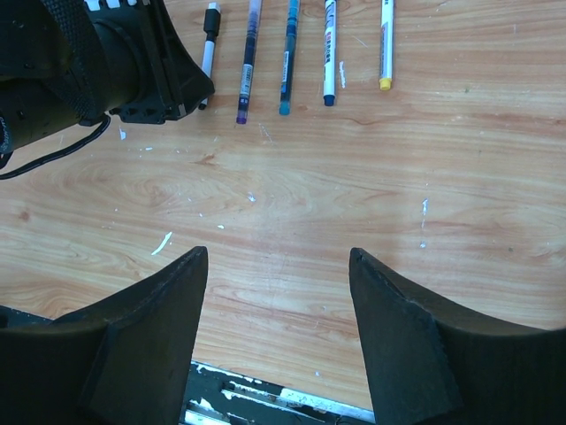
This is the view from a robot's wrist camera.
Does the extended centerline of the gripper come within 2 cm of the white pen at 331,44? No
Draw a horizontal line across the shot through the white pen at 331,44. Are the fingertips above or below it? In the shot, the fingertips are below the white pen at 331,44.
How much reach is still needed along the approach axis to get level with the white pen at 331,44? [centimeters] Estimated 23.9 cm.
